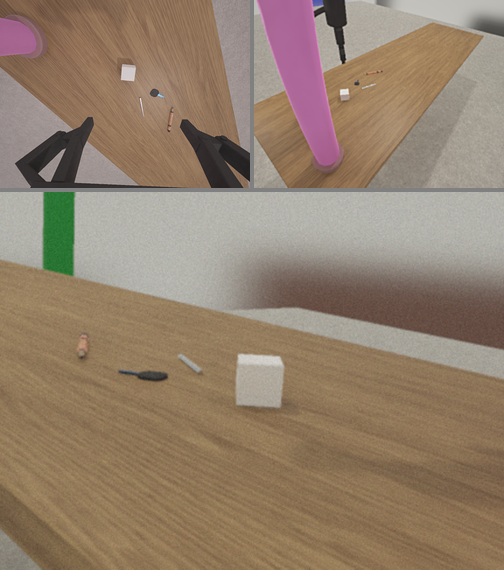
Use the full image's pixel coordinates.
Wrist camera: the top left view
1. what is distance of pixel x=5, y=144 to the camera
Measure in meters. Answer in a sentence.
Pixel x=5, y=144 has a depth from the camera of 1.495 meters.
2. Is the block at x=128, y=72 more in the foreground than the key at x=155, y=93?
Yes.
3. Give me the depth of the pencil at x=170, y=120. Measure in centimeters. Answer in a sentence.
From where the picture was taken, the pencil at x=170, y=120 is about 34.7 centimeters away.
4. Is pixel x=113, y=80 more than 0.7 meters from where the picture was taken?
No.
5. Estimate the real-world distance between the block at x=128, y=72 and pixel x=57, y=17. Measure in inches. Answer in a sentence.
The distance of the block at x=128, y=72 from pixel x=57, y=17 is about 8.2 inches.
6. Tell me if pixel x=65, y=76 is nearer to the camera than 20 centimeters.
No.
